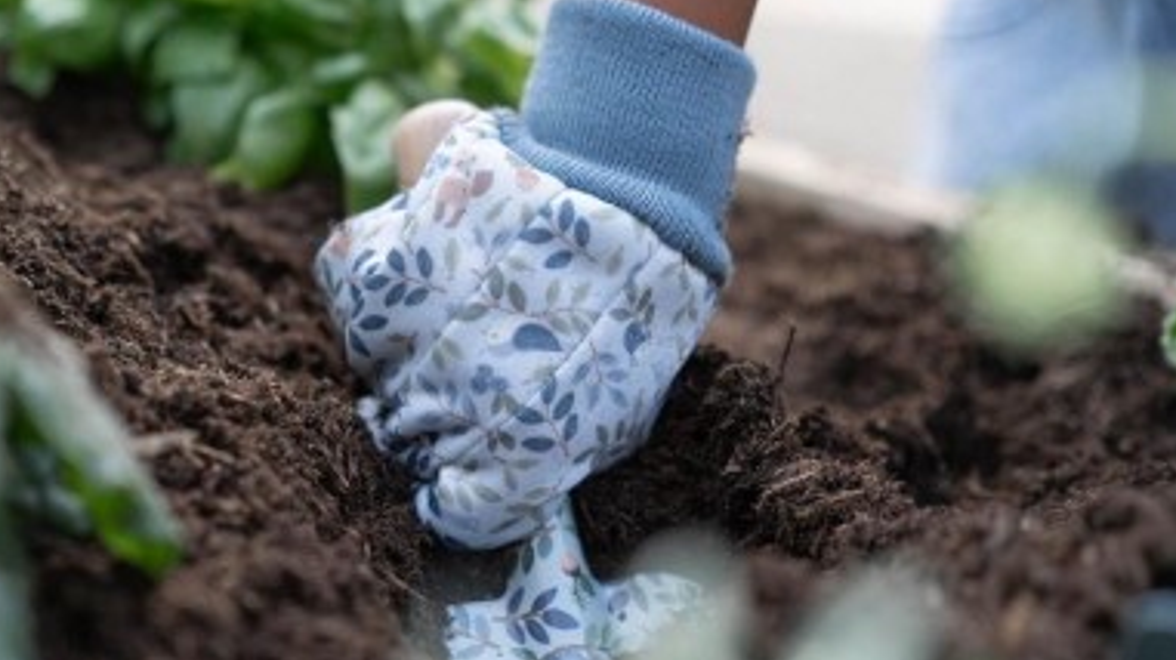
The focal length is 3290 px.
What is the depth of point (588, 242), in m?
0.966
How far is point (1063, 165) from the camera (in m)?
1.387
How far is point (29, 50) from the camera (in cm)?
127.9
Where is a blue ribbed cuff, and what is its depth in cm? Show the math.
Position in the image: (637, 118)
Edge pixels: (554, 7), (729, 269)
Apparent size = √((729 − 554)² + (269 − 7)²) = 315 px
Real size ≈ 9.5 cm
Distance = focal length × real size ÷ apparent size = 3290 × 9.5 ÷ 315 = 99.2 cm
